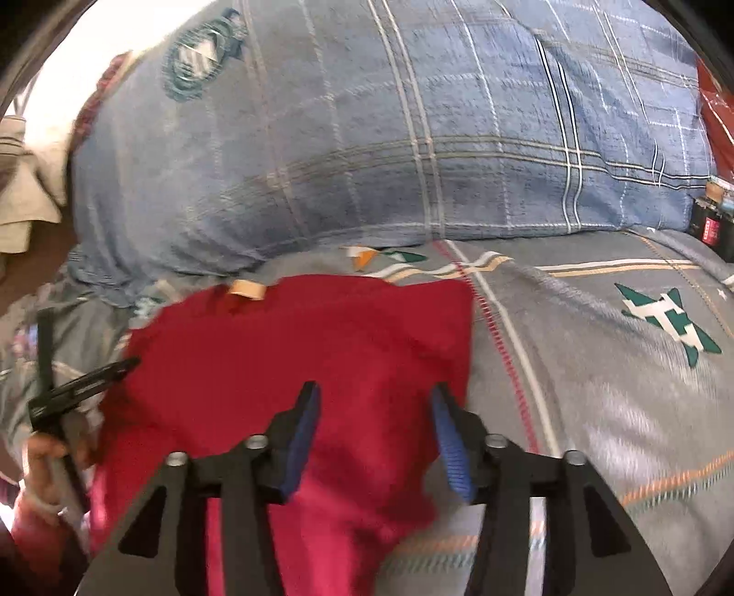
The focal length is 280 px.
How far is the spot at pixel (412,144) from where the picture was taken?
=> 23.5cm
The spot at pixel (486,92): more than 40cm from the lens or not? True or false?
=> False
Give me the direct distance from the spot at pixel (223,100) to the spot at pixel (486,92).
=> 29.8cm
How far back from the lens is the spot at pixel (274,465)?
=> 7.0cm
